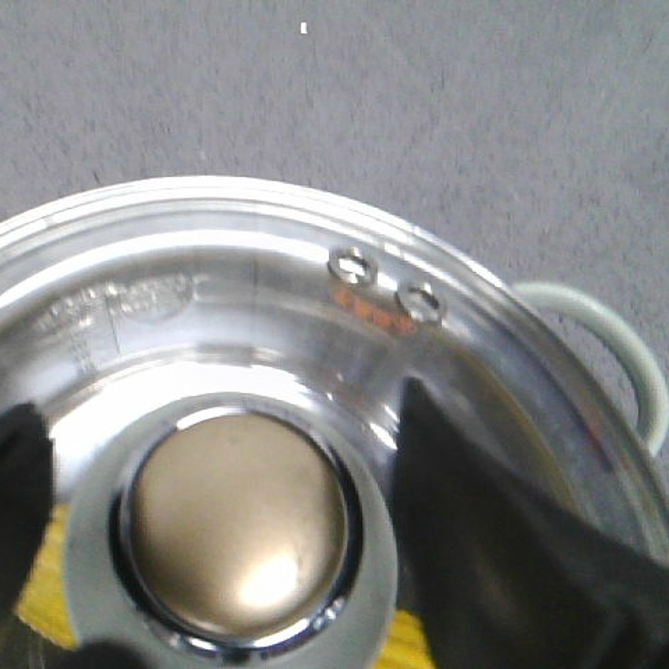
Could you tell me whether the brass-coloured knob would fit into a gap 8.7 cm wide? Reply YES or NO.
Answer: YES
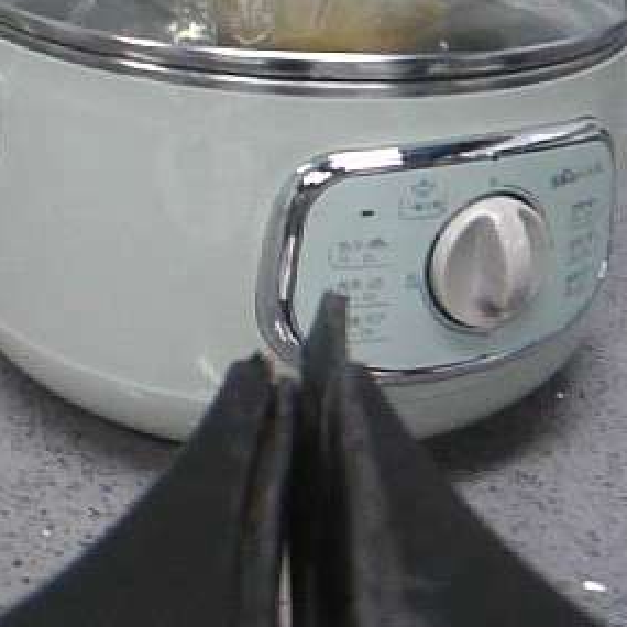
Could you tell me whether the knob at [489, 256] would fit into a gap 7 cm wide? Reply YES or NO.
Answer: YES
